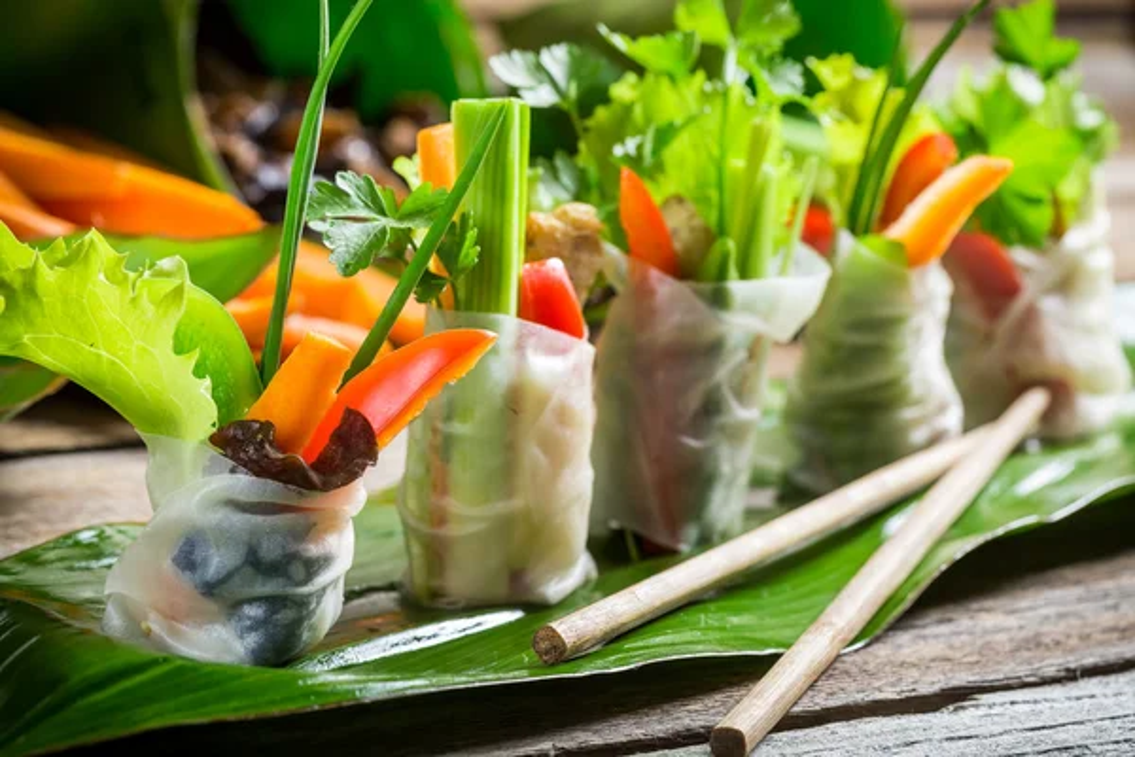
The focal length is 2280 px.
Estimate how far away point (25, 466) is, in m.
0.60
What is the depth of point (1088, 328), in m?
0.63
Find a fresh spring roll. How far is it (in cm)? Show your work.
Position in the image: (687, 394)
Opposite edges: (642, 534), (801, 246)
Size in pixels = sqrt((801 - 642)**2 + (534 - 246)**2) = 329 px
Actual size ~ 7.7 cm
Depth = focal length * actual size / size in pixels = 2280 * 7.7 / 329 = 53.4 cm
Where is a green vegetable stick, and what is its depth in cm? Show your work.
Position in the image: (496, 203)
Opposite edges: (494, 101), (496, 311)
Size in pixels = sqrt((496 - 494)**2 + (311 - 101)**2) = 210 px
Actual size ~ 4.4 cm
Depth = focal length * actual size / size in pixels = 2280 * 4.4 / 210 = 47.8 cm
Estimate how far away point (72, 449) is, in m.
0.62
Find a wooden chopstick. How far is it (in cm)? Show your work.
Position in the image: (744, 551)
Opposite edges: (536, 650), (982, 434)
Size in pixels = sqrt((982 - 536)**2 + (650 - 434)**2) = 496 px
Actual size ~ 10.9 cm
Depth = focal length * actual size / size in pixels = 2280 * 10.9 / 496 = 50.1 cm
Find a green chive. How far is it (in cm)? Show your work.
Position in the image: (428, 246)
Opposite edges: (345, 383), (504, 110)
Size in pixels = sqrt((504 - 345)**2 + (383 - 110)**2) = 316 px
Actual size ~ 6.2 cm
Depth = focal length * actual size / size in pixels = 2280 * 6.2 / 316 = 44.7 cm
